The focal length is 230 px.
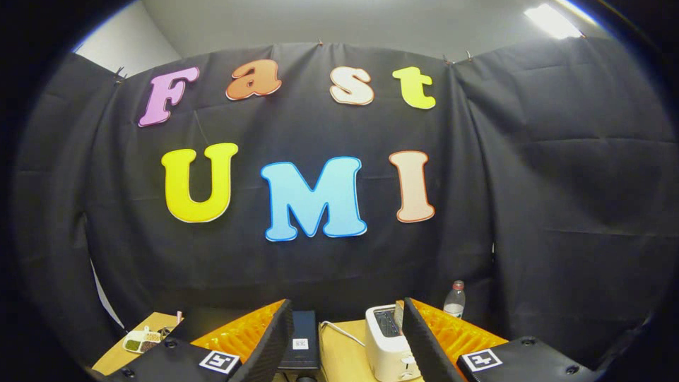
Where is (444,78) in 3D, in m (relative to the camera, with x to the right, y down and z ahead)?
(0.444, -0.581, 0.796)

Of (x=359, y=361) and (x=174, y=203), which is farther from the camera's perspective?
(x=174, y=203)

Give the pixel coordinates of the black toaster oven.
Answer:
(303,368)

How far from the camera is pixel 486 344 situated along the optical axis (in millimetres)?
62

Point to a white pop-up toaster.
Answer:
(391, 352)

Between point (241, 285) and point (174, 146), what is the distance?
1.872ft

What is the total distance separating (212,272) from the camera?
601 mm

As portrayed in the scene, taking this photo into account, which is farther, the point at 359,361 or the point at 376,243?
the point at 376,243

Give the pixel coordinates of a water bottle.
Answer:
[454,300]

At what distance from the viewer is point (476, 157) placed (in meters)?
0.750

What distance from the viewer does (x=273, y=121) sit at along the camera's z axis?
66.1 cm

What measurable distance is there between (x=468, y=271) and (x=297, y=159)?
76.9 centimetres

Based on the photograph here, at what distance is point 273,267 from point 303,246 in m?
0.125

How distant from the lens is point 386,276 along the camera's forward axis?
702 mm

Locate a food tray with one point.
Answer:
(142,339)

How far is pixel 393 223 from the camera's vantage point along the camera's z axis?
715mm

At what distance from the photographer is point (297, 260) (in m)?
0.655

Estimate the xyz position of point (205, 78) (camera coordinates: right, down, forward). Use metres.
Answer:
(-0.496, -0.488, 0.619)

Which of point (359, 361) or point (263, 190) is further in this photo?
point (263, 190)

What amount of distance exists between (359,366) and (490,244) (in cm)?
70.5

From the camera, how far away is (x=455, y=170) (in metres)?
0.751
